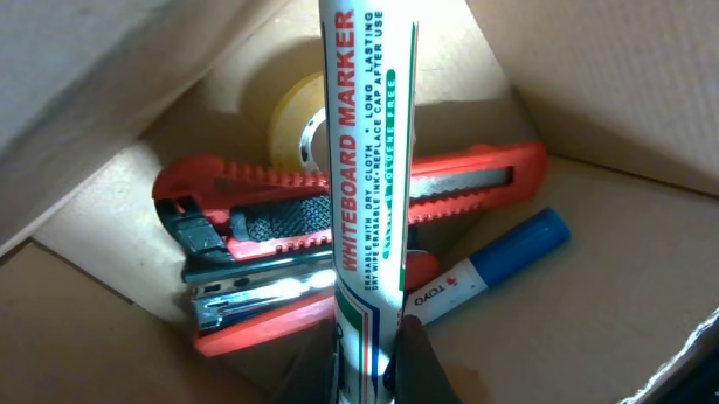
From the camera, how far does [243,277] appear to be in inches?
5.82

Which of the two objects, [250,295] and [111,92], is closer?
[111,92]

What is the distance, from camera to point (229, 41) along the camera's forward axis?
0.419 feet

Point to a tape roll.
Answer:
(295, 120)

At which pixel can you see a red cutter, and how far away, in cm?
(474, 180), 15.0 cm

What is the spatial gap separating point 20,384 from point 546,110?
200 millimetres

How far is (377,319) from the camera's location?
0.075 m

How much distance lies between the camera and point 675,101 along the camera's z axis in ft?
0.362

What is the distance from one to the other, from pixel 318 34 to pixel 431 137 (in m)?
0.064

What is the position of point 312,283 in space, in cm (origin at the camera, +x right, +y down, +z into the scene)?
(-1.9, 3.3, 15.4)

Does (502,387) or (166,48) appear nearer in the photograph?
(166,48)

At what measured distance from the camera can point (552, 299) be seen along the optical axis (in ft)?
0.452

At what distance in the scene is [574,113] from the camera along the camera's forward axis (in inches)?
5.94

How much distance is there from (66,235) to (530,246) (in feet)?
0.574

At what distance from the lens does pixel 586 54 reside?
0.124 metres

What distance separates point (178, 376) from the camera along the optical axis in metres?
0.142

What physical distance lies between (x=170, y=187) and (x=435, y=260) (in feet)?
0.354

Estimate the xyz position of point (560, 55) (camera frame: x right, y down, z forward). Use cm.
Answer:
(7.1, -5.2, 13.4)

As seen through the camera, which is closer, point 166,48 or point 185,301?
point 166,48
